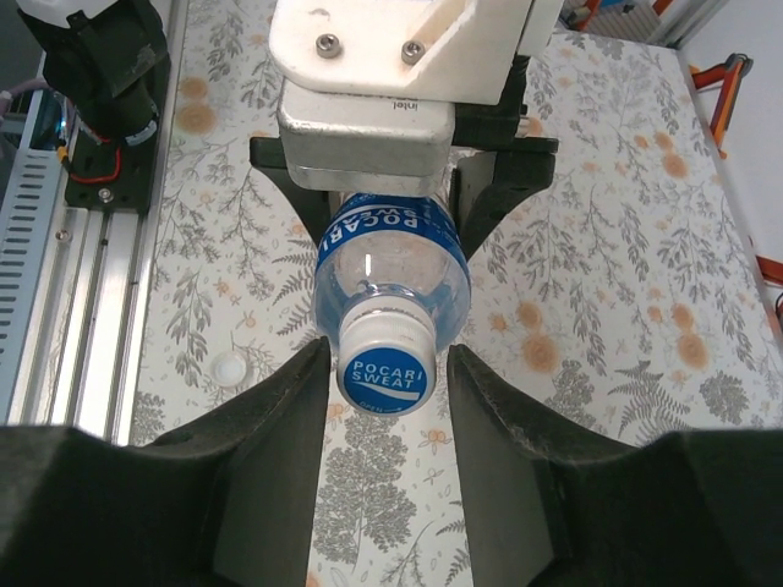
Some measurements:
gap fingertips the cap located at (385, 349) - 1.3 centimetres
